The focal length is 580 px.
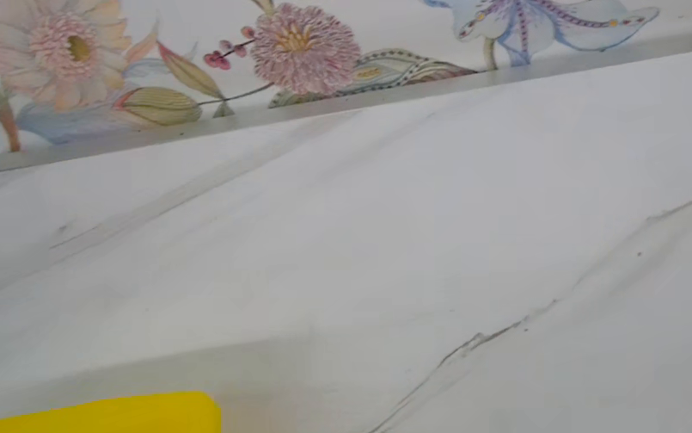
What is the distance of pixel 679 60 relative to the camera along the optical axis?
0.423 metres

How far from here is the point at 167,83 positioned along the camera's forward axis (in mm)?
543

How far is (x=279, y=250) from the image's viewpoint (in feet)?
1.357

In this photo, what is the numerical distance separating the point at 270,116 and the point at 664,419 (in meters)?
0.391

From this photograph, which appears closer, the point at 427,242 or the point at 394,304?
the point at 394,304

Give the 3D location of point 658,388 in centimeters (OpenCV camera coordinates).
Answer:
(16.6, 8.5, 27.8)

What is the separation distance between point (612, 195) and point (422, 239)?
5.12 inches

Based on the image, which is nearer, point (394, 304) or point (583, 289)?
point (583, 289)

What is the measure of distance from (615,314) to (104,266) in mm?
355

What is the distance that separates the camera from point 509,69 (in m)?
0.502

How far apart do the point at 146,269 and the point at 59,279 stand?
67 mm

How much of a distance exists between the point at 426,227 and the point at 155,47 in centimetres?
27.8

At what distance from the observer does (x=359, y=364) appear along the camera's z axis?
0.340 meters

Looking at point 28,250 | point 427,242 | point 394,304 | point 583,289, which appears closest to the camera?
point 583,289

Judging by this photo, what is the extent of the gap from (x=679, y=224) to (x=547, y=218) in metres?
0.083

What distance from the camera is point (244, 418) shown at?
341mm

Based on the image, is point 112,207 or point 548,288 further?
point 112,207

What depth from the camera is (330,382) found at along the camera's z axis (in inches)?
13.31

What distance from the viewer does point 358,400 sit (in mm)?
326

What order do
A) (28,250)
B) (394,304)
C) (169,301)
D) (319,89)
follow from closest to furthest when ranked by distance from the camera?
(394,304), (169,301), (28,250), (319,89)

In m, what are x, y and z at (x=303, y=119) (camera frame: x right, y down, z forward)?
(-0.031, -0.074, 0.498)

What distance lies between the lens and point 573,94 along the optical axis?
16.99 inches

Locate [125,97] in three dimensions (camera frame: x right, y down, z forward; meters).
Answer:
(-0.186, -0.095, 0.557)
